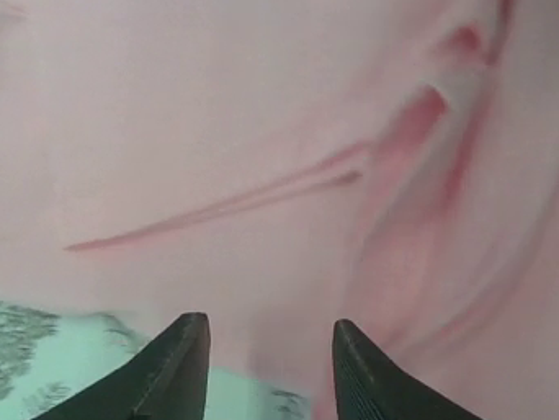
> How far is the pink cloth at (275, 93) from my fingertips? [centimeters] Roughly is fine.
about 8cm
